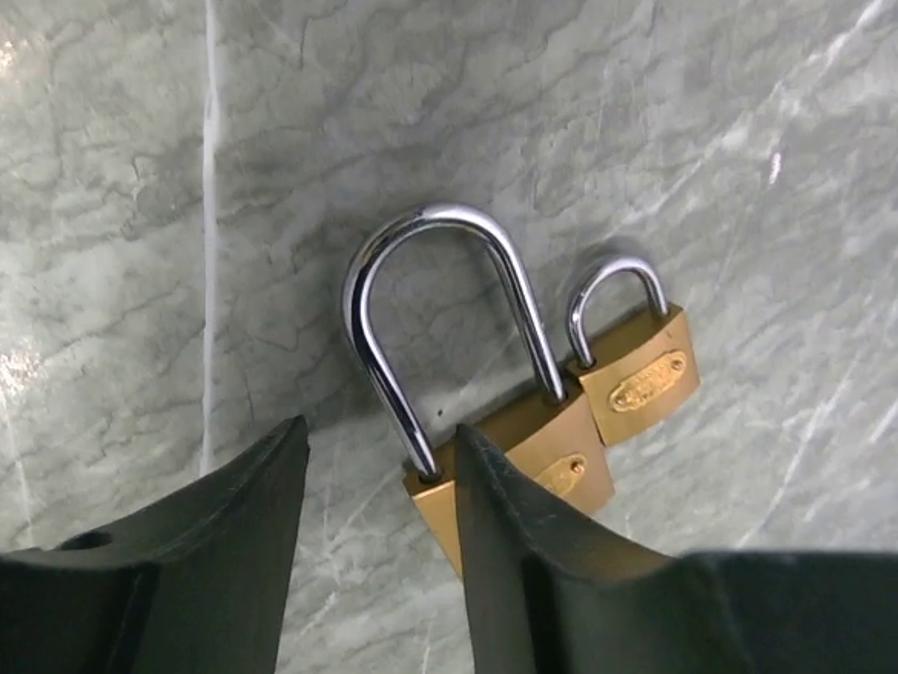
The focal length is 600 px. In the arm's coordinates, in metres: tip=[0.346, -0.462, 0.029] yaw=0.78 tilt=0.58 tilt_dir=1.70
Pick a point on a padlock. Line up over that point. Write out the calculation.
Padlock: pixel (637, 373)
Spot straight below the gripper: (365, 410)
Offset right in the image ≈ 0.078 m
Offset up in the image ≈ 0.005 m
Image right, in the arm's axes = (cos(yaw), sin(yaw)) = (cos(0.78), sin(0.78)) = (0.711, 0.703)
Image up, in the arm's axes = (-sin(yaw), cos(yaw)) = (-0.703, 0.711)
Move = offset right · image right + offset up · image up = 0.078 · (0.711, 0.703) + 0.005 · (-0.703, 0.711) = (0.052, 0.058) m
Goal = tip + move = (0.346, -0.462) + (0.052, 0.058) = (0.398, -0.404) m
Length of the move = √(0.052² + 0.058²) = 0.078 m
Lined up already (within 0.02 m)? 0.078 ≥ 0.02, so no
